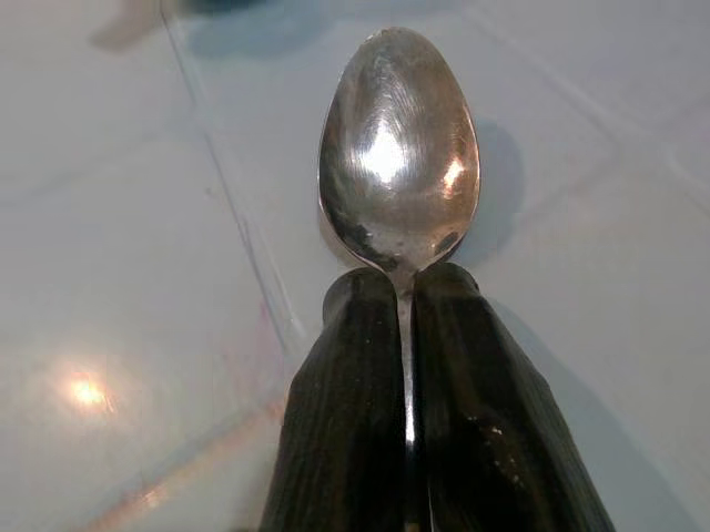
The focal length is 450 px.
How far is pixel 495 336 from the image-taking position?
0.069 meters

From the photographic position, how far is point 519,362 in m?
0.065

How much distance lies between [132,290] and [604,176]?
0.450 feet

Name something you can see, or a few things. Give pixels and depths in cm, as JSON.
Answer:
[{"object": "spoon", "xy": [399, 151], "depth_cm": 11.4}]

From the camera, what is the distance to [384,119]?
115 mm

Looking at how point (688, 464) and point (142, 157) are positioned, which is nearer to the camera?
point (688, 464)

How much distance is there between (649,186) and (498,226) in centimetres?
4.7

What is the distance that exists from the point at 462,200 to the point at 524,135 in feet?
0.138

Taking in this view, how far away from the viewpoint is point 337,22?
188 mm

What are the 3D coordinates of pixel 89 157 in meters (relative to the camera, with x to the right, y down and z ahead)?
(-0.094, -0.036, 0.158)

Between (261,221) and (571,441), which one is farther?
(261,221)

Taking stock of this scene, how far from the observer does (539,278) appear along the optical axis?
112mm

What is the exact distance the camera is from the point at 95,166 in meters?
0.156

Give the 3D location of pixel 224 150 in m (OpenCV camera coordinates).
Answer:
(-0.045, -0.037, 0.153)

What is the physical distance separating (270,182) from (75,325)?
6.7 centimetres

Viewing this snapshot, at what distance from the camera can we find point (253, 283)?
0.121 m

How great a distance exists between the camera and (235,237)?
0.130 m

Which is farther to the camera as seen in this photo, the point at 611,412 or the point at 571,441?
the point at 611,412
